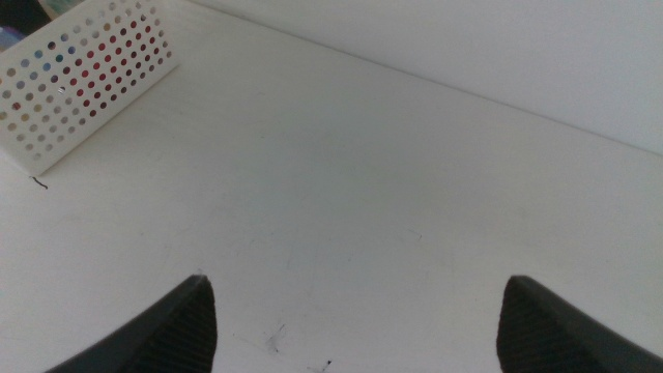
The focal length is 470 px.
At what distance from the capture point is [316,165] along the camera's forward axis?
52.1 centimetres

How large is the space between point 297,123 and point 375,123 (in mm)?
93

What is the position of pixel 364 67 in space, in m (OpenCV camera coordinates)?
(0.052, -0.160, 0.621)

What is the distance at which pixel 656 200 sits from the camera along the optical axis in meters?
0.482

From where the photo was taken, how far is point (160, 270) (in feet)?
1.466

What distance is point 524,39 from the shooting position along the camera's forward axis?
0.496m

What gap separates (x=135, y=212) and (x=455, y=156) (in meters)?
0.350

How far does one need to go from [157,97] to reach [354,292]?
358mm

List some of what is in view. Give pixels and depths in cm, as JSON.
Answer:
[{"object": "dustbin", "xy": [83, 78], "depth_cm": 51.1}]

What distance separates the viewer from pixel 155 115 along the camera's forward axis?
0.574 meters

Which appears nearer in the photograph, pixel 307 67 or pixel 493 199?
pixel 493 199

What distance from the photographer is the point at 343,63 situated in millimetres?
626

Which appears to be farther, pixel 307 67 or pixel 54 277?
pixel 307 67

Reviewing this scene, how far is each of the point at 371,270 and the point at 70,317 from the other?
10.82 inches

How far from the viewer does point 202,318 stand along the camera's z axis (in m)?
0.109

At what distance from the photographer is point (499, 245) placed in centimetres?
45.6

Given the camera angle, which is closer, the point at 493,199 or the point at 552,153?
the point at 493,199

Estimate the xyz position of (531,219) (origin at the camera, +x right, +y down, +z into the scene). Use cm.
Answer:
(20.8, 3.1, 47.3)
